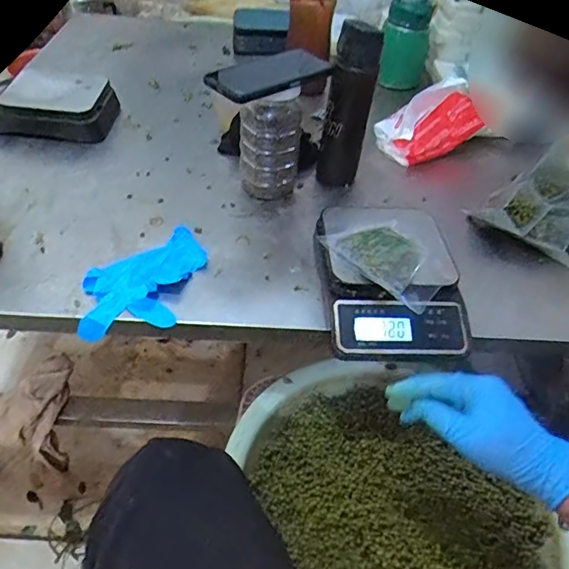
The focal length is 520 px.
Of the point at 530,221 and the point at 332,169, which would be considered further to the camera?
the point at 332,169

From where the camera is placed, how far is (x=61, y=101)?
800 mm

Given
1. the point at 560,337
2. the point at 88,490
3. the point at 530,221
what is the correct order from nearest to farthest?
the point at 560,337
the point at 530,221
the point at 88,490

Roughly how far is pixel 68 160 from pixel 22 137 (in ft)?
0.27

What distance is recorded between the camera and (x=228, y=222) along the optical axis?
69.4 cm

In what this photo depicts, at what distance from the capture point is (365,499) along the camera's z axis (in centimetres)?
56.9

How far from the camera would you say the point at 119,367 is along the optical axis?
1037 millimetres

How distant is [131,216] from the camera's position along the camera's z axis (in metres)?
0.69

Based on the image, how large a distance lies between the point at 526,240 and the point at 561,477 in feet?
1.23

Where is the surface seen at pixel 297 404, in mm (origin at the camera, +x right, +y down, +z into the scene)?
(17, 154, 662)

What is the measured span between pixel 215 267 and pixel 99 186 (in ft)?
0.80

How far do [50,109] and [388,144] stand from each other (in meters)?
0.53

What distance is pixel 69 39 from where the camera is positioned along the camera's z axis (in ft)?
3.52

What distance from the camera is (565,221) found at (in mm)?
674

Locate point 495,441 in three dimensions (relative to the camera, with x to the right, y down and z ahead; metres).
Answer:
(0.164, 0.123, 0.402)

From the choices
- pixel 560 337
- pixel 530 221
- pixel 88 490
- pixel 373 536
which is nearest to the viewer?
pixel 373 536

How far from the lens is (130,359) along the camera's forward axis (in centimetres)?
104.6

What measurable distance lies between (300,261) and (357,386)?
194mm

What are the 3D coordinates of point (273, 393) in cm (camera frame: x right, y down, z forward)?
(-1.4, 13.4, 63.8)

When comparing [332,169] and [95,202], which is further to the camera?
[332,169]

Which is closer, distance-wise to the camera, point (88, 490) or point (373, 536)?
point (373, 536)

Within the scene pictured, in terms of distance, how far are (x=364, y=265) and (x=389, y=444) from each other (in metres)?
0.23

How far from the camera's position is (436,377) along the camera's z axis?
436 millimetres
